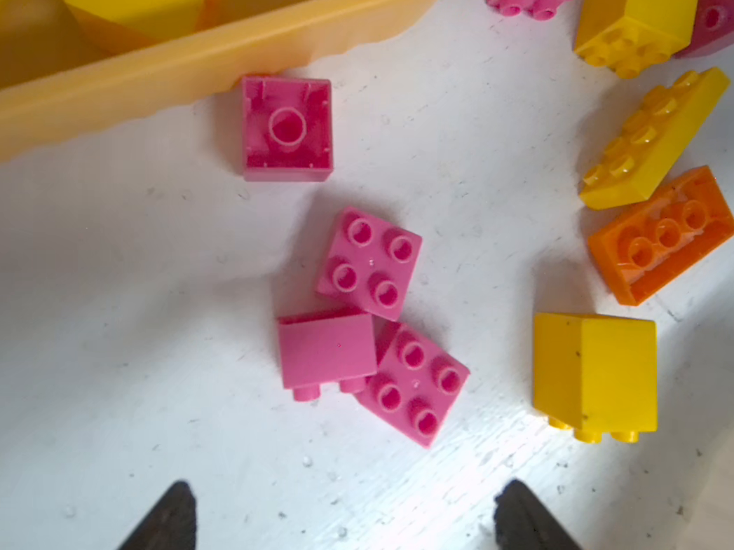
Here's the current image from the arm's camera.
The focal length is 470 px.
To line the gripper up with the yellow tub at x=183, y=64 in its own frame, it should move 4.0 cm left and 6.9 cm up.
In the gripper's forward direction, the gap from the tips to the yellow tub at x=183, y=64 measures 6.7 cm.
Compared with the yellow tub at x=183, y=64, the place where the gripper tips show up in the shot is lower.
